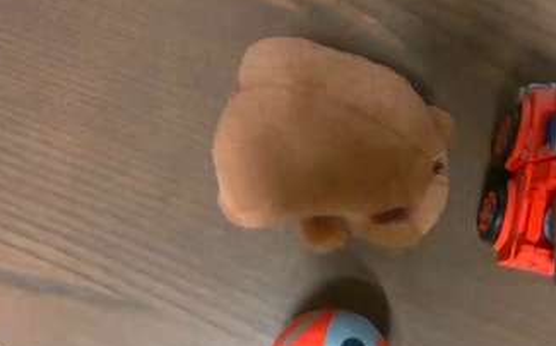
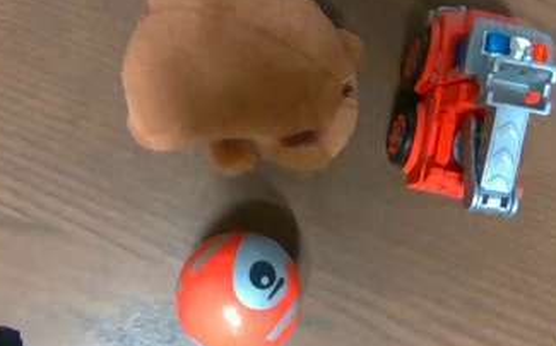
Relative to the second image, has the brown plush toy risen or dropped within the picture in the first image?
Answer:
dropped
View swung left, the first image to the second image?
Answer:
no
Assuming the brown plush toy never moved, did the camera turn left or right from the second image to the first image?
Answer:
left
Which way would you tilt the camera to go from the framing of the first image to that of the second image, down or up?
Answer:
down
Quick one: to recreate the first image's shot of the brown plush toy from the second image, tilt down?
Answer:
no
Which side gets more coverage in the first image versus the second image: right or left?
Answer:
left
